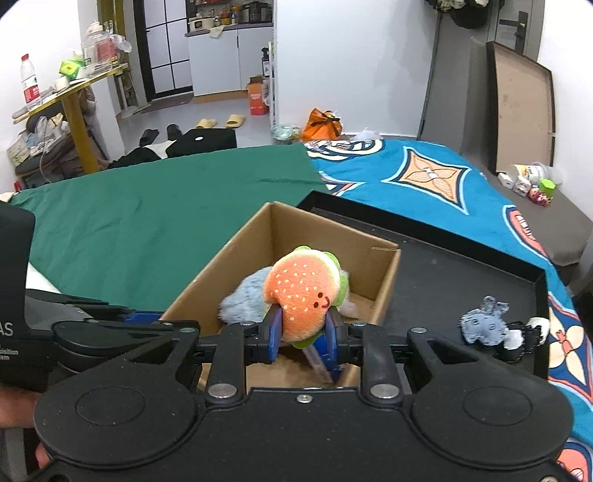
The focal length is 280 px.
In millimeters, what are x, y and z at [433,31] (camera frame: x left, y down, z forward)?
(-768, -1267, 1138)

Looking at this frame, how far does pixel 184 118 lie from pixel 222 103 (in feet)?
1.37

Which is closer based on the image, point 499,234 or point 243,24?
point 499,234

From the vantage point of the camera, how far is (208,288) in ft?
0.82

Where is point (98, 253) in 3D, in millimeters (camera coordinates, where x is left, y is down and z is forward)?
(384, 16, 409)

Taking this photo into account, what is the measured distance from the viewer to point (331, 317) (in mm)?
116

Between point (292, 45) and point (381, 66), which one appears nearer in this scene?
point (292, 45)

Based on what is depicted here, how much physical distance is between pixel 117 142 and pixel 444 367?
211.5 cm

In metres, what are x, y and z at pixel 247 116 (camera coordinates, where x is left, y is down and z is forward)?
(0.462, -1.023, 2.021)

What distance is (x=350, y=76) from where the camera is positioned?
1.36 metres

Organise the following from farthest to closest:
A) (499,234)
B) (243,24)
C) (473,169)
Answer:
(243,24)
(473,169)
(499,234)

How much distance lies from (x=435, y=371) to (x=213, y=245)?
1.326ft

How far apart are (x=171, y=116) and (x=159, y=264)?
244.8 cm

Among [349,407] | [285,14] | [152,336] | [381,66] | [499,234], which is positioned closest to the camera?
[349,407]

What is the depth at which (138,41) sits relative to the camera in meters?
2.07

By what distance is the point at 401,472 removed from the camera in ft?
0.11

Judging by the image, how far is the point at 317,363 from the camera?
23.8 cm

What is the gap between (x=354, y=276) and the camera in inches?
12.54

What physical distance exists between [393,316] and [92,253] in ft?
1.71

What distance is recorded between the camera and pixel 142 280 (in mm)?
369

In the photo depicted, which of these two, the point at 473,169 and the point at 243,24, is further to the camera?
the point at 243,24

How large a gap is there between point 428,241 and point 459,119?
48.26 inches

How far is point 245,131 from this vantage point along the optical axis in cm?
181.7
